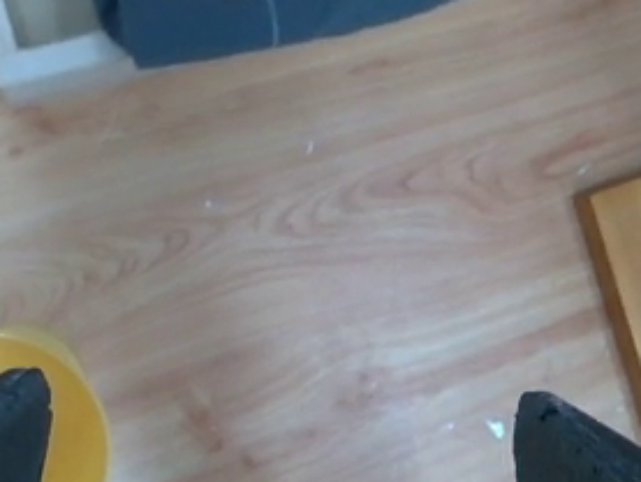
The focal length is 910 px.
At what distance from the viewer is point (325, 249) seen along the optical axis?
500 millimetres

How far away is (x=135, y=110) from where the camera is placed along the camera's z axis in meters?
0.477

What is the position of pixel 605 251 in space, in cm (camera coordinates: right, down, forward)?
(16.1, 0.6, 52.1)

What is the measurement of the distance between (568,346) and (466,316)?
0.066 m

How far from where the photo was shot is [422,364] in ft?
1.674

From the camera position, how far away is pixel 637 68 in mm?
553

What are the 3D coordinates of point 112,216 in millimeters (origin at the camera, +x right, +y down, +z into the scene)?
(-109, -13, 471)

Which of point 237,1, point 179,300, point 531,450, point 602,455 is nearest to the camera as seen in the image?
point 602,455

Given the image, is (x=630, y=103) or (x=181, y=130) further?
(x=630, y=103)

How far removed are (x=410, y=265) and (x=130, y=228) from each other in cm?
15.6

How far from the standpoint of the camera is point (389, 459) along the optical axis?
50.3 centimetres

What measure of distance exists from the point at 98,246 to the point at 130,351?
0.057 metres

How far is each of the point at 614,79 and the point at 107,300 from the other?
323 mm

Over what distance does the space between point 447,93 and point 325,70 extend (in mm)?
73

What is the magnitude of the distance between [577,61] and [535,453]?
448 millimetres

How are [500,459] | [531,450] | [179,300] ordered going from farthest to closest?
1. [500,459]
2. [179,300]
3. [531,450]

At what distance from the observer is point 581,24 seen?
21.47 inches

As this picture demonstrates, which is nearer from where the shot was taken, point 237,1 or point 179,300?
point 237,1

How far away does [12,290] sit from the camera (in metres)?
0.457

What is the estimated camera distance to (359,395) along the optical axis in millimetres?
500

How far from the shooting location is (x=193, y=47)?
407 millimetres

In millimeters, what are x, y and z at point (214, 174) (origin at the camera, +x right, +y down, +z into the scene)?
(-57, -35, 486)

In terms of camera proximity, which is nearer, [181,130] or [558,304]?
[181,130]
